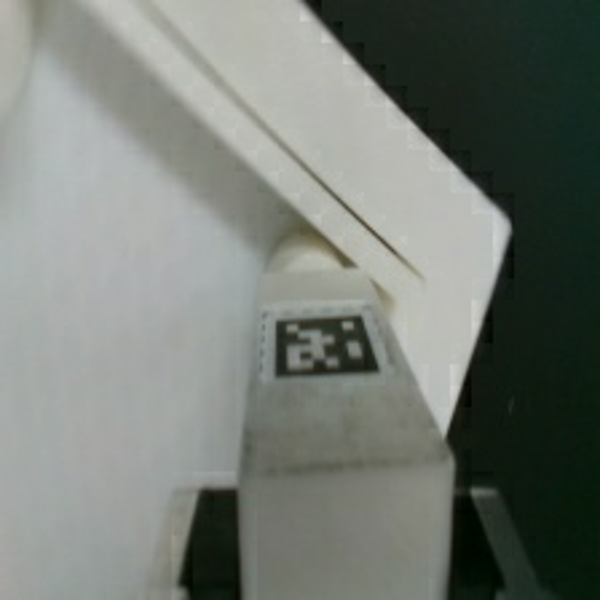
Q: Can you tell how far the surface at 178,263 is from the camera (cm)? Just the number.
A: 14.6
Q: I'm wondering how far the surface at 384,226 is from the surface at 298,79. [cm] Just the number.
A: 3.5
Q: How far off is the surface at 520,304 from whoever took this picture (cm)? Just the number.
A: 16.5
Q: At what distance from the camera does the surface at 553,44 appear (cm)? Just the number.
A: 15.5
